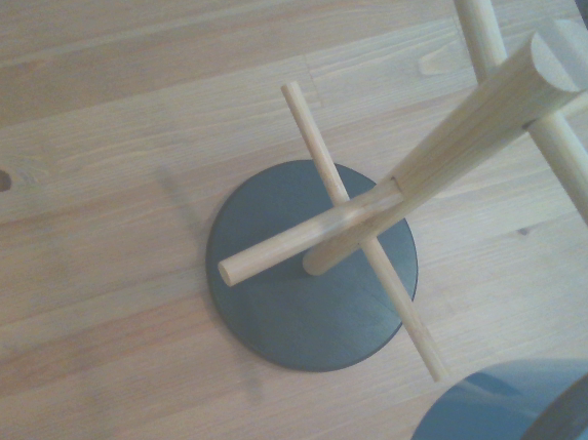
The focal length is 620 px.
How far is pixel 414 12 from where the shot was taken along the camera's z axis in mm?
522

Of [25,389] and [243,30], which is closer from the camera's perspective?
[25,389]

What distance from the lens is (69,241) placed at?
0.442 m

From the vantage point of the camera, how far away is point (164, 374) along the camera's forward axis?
0.431 meters

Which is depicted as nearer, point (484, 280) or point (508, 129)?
point (508, 129)

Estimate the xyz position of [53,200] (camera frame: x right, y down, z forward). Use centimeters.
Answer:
(-17.2, -1.4, 44.7)

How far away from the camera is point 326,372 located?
1.469 feet

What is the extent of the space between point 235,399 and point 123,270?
4.76 inches

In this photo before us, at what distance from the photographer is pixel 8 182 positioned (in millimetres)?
445

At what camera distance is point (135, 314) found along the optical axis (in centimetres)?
43.7

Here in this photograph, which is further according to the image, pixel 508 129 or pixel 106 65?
pixel 106 65

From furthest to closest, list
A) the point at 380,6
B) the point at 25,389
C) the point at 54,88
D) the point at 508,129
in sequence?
the point at 380,6, the point at 54,88, the point at 25,389, the point at 508,129

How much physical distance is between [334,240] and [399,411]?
0.567 feet

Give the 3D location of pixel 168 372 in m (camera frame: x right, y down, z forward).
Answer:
(-0.087, 0.107, 0.432)

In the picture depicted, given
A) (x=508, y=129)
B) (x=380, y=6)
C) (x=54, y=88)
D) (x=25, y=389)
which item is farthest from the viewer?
(x=380, y=6)

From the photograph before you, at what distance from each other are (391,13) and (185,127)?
0.197m

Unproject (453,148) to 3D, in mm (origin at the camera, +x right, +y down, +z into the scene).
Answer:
(50, -23, 195)

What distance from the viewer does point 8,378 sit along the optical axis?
0.417m

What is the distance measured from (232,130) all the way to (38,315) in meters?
0.192

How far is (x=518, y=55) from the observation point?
163mm

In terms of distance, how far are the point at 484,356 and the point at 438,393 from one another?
46 mm

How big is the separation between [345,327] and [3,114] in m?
0.291

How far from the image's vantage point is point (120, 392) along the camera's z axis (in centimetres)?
42.5
